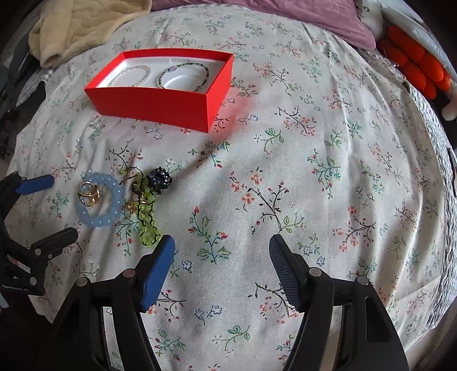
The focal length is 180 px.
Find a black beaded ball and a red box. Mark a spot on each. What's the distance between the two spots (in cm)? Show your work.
Black beaded ball: pixel (160, 179), depth ≈ 15.9 cm
Red box: pixel (160, 103), depth ≈ 15.9 cm
Difference in the image plane ≈ 8.2 cm
Depth difference = 15.9 − 15.9 = 0.0 cm
Distance = √(difference in the image plane² + depth difference²) = √(8.2² + 0.0²) = 8.2 cm
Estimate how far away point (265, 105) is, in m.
0.197
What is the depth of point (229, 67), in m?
0.170
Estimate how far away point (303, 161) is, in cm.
17.3
